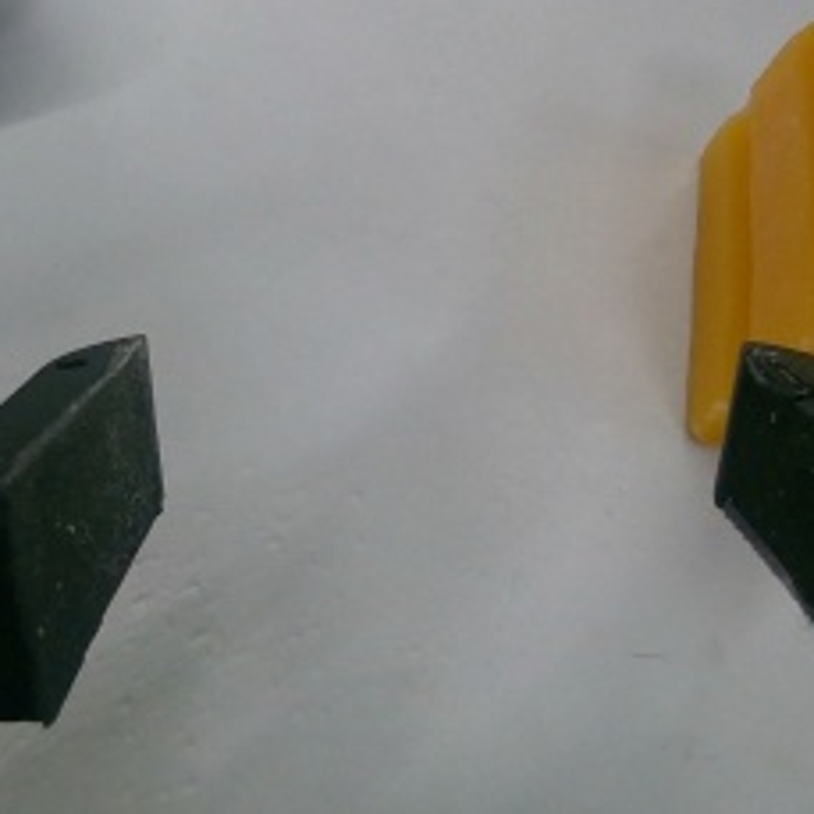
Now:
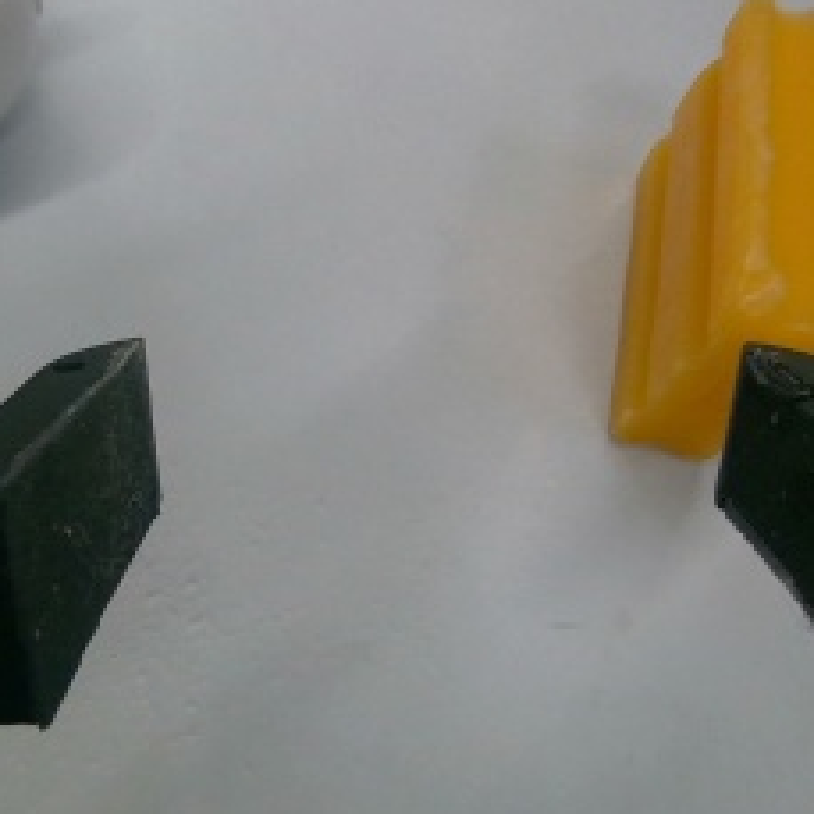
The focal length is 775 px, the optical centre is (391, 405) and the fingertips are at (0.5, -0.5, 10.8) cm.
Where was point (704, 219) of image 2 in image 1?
out of view
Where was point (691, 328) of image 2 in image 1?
out of view
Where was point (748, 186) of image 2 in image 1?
out of view
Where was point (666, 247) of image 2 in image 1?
[760, 221]
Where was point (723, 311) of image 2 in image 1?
out of view
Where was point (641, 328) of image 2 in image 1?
[727, 314]
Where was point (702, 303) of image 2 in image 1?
out of view
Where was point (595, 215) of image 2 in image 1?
[657, 195]
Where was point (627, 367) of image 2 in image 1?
[709, 356]
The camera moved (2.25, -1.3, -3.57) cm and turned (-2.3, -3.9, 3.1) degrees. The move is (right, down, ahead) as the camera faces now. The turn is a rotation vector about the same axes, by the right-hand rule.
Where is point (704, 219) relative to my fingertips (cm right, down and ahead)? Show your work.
Same point in image 1: out of view, so can't triangulate
Depth ≈ 19.0 cm
Right of the camera = (x - centre x) × depth / focal length = (704 - 391) × 19.0 / 775 = 7.7 cm
Down from the camera = (y - centre y) × depth / focal length = (219 - 405) × 19.0 / 775 = -4.6 cm
From the fingertips = (right, down, depth) - fingertips = (7.7, -4.6, 19.0) - (0.5, -0.5, 10.8) = (7.2, -4.1, 8.2) cm
Would the fingertips close on that exact spot? no
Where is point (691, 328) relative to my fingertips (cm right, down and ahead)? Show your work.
Same point in image 1: out of view, so can't triangulate
Depth ≈ 17.7 cm
Right of the camera = (x - centre x) × depth / focal length = (691 - 391) × 17.7 / 775 = 6.9 cm
Down from the camera = (y - centre y) × depth / focal length = (328 - 405) × 17.7 / 775 = -1.8 cm
From the fingertips = (right, down, depth) - fingertips = (6.9, -1.8, 17.7) - (0.5, -0.5, 10.8) = (6.4, -1.3, 6.9) cm
Would the fingertips close on that exact spot? no
